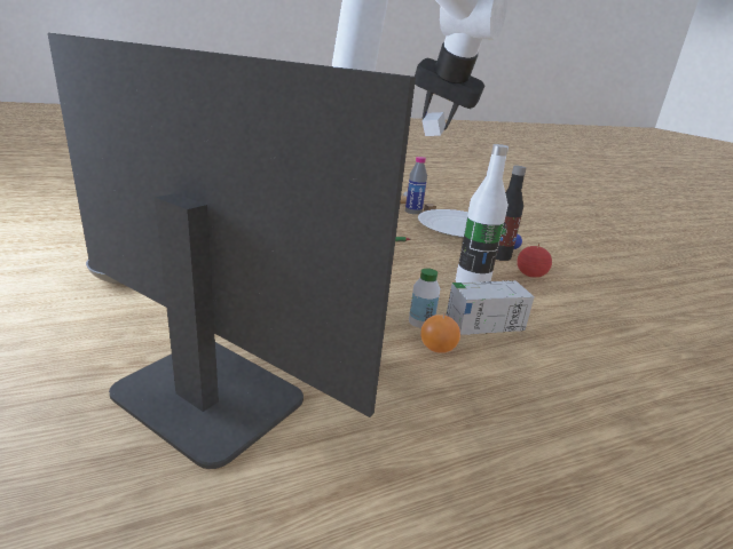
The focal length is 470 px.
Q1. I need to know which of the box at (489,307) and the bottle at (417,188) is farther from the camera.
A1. The bottle

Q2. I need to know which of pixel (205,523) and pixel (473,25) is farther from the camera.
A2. Pixel (473,25)

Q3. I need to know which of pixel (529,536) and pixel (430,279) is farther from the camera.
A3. Pixel (430,279)

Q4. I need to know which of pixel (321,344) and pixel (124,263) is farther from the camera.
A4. Pixel (124,263)

